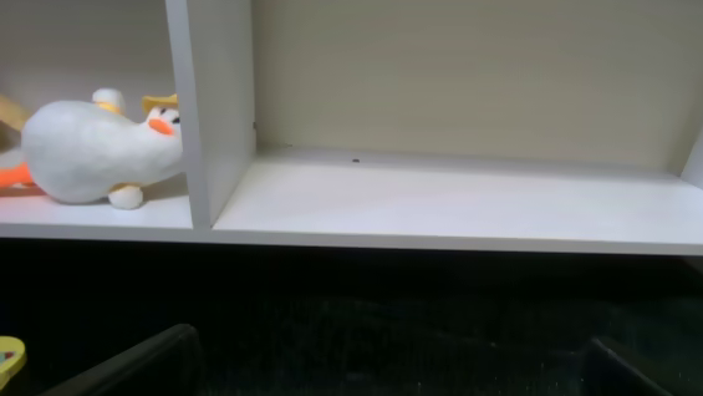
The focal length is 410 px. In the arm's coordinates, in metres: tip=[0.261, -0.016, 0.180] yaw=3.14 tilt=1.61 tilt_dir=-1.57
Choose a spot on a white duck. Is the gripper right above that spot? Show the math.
White duck: at (87, 151)
Going straight down, the gripper lands: below the picture
Offset right in the picture: about -0.220 m
Offset up in the picture: about 0.195 m
Picture right, in the arm's axes = (cos(yaw), sin(yaw)) = (cos(3.14), sin(3.14)) = (-1.000, 0.002)
Picture up, in the arm's axes = (-sin(yaw), cos(yaw)) = (-0.002, -1.000)
Move = offset right * picture right + offset up * picture up = -0.220 * (-1.000, 0.002) + 0.195 * (-0.002, -1.000) = (0.220, -0.195) m
New position = tip + move = (0.261, -0.016) + (0.220, -0.195) = (0.481, -0.211) m
Distance to move = sqrt(0.220^2 + (-0.195)^2) = 0.294 m
Lined up (within 0.02 m)? 0.294 >= 0.02, so no
